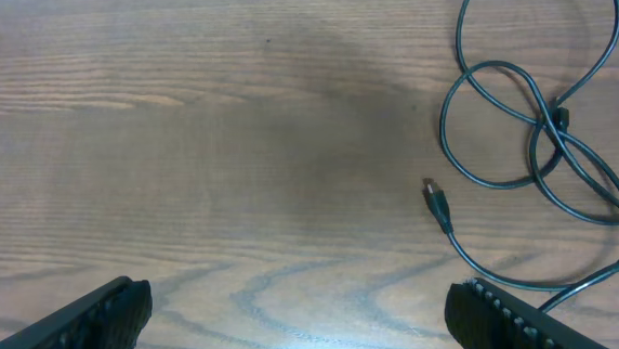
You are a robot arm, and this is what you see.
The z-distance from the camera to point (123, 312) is 9.3 cm.
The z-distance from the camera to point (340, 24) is 43.0 cm.
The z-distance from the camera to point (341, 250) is 35.0 cm.
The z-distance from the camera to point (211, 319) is 33.5 cm.
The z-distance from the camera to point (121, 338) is 9.2 cm.
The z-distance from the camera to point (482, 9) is 43.0 cm.
